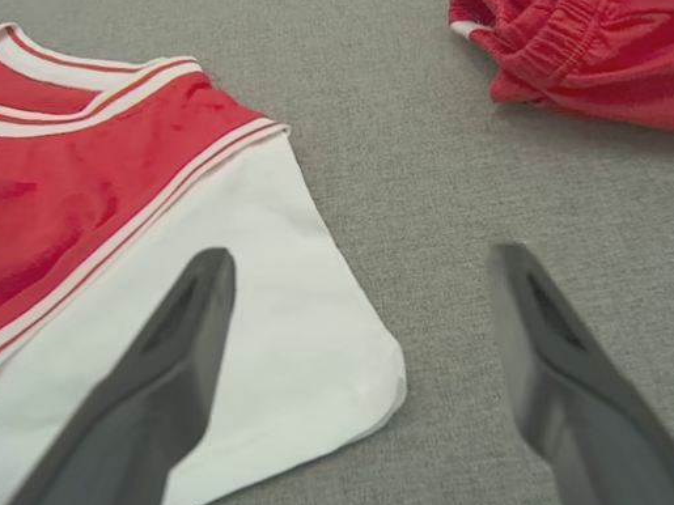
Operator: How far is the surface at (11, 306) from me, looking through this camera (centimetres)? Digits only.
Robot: 22.3
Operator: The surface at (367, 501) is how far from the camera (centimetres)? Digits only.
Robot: 19.2
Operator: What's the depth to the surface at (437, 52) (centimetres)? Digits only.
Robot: 30.6
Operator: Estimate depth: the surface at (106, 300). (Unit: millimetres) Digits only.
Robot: 220
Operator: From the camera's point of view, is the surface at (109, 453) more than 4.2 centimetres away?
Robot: yes
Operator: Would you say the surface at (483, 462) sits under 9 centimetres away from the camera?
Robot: no
